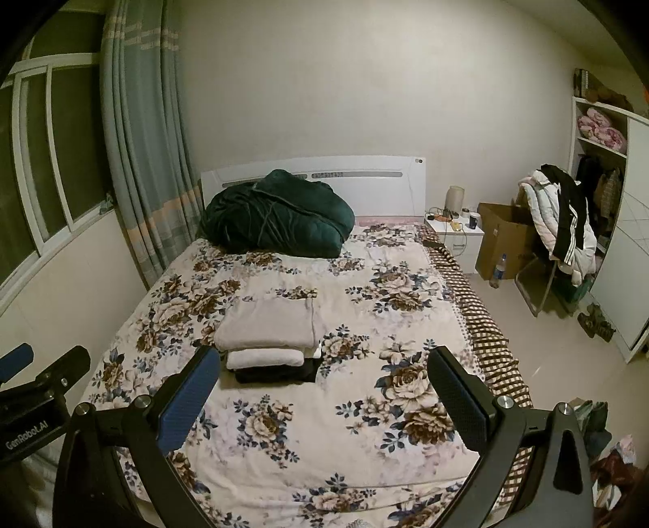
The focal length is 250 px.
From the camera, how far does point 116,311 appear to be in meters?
1.19

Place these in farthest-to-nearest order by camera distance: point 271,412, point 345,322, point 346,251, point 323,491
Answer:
point 346,251
point 345,322
point 271,412
point 323,491

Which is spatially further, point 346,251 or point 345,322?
point 346,251

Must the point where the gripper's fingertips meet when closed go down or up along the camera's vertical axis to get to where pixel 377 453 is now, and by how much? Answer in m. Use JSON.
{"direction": "down", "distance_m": 0.485}

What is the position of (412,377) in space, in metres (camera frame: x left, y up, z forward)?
(-0.324, -0.356, 0.790)

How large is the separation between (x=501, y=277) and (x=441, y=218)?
79.4 cm

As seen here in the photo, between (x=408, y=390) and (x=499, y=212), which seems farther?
(x=499, y=212)

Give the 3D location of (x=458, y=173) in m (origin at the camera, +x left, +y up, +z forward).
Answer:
(-1.236, 0.920, 1.849)

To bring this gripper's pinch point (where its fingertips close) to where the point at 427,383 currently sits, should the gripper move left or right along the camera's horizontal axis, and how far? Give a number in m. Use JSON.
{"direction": "right", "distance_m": 0.370}

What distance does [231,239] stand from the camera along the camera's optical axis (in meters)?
1.53

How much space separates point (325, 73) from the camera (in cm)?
147.5

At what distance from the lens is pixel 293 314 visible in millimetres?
861

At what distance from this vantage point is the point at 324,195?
1.70m

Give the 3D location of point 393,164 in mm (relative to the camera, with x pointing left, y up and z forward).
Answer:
(-597, 919, 1839)

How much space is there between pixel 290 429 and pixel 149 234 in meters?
1.53

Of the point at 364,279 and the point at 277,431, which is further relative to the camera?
the point at 364,279

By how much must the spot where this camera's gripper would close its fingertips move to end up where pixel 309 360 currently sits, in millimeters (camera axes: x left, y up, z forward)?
(38, -240, 665)

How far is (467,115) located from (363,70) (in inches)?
37.88

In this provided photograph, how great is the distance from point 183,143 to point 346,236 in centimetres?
163.0

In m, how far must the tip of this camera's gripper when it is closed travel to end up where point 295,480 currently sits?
0.69

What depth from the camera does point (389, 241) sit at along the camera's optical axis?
1.65 m

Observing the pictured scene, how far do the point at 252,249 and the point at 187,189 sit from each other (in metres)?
0.96

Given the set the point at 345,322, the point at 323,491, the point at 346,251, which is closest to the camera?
the point at 323,491

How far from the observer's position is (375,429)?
25.71 inches

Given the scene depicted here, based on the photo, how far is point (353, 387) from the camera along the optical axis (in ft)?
2.59

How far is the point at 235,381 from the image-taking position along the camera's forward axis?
2.699ft

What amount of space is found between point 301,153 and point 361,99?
67.5cm
